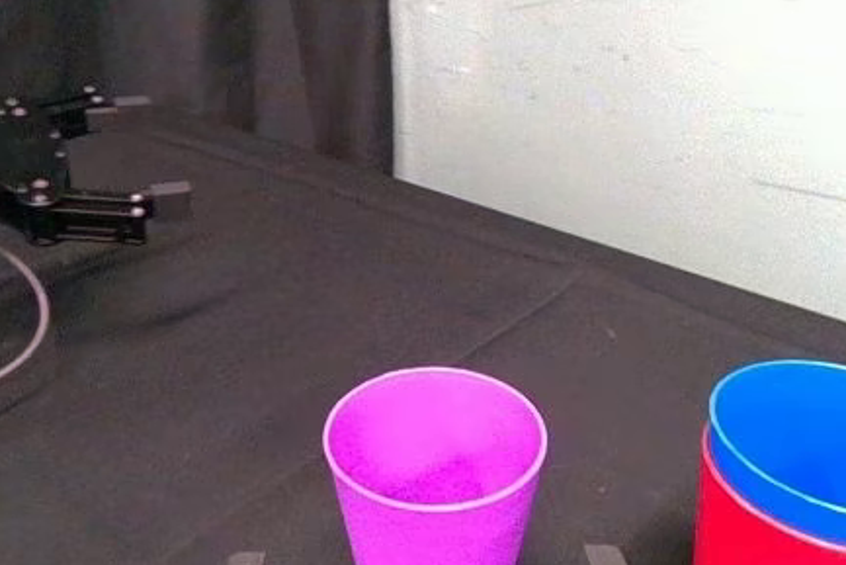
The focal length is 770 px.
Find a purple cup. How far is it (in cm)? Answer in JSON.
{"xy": [434, 452], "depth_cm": 26.0}
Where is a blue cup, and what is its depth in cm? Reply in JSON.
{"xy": [833, 448], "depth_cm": 22.9}
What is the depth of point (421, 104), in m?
0.94
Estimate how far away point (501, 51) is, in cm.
83.4
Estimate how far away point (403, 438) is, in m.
0.26
